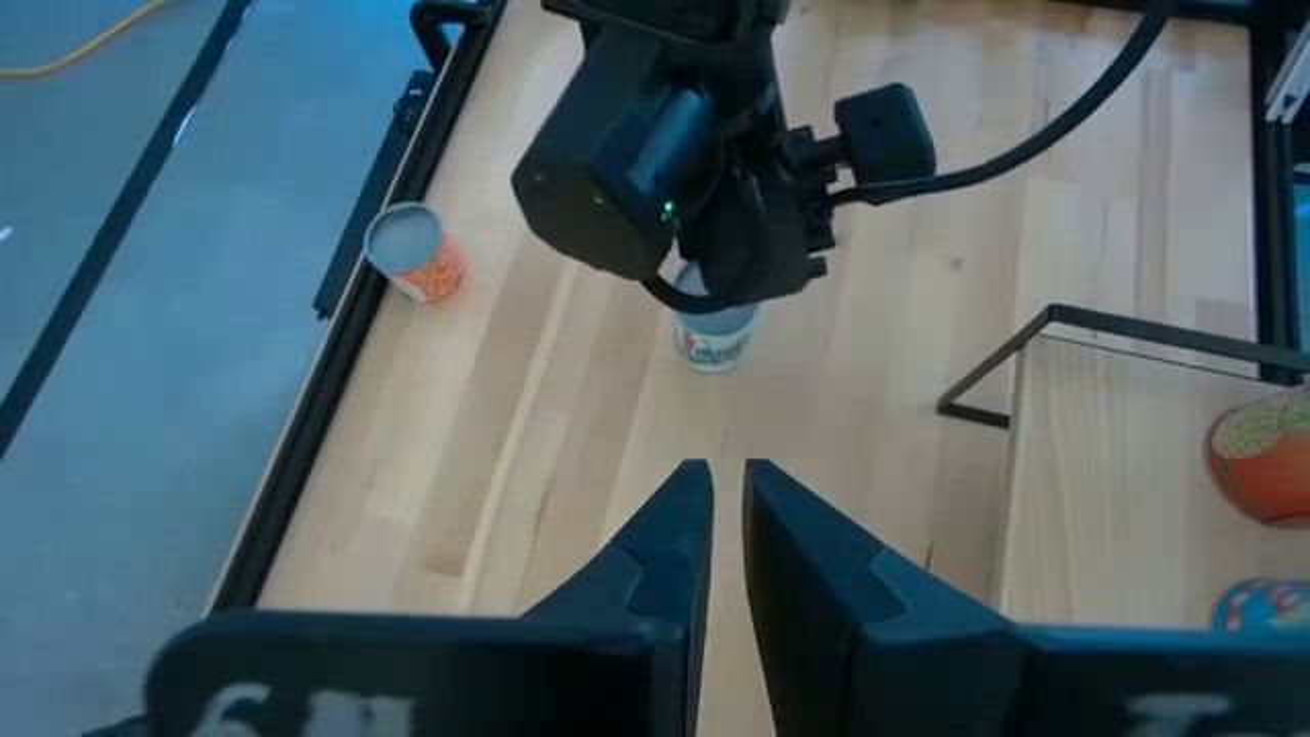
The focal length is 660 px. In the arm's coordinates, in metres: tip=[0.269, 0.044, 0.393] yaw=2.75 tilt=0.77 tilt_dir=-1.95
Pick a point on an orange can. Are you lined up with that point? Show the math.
Orange can: pixel (1257, 441)
Going straight down, the gripper lands at: (688, 632)
Gap right in the image ≈ 0.277 m
Gap up in the image ≈ 0.073 m
Image right, in the arm's axes = (cos(yaw), sin(yaw)) = (cos(2.75), sin(2.75)) = (-0.924, 0.382)
Image up, in the arm's axes = (-sin(yaw), cos(yaw)) = (-0.382, -0.924)
Move = gap right * image right + gap up * image up = 0.277 * (-0.924, 0.382) + 0.073 * (-0.382, -0.924) = (-0.284, 0.038) m
New position = tip + move = (0.269, 0.044) + (-0.284, 0.038) = (-0.015, 0.082) m
Length of the move = sqrt((-0.284)^2 + 0.038^2) = 0.287 m
Lined up (within 0.02 m)? 0.287 >= 0.02, so no
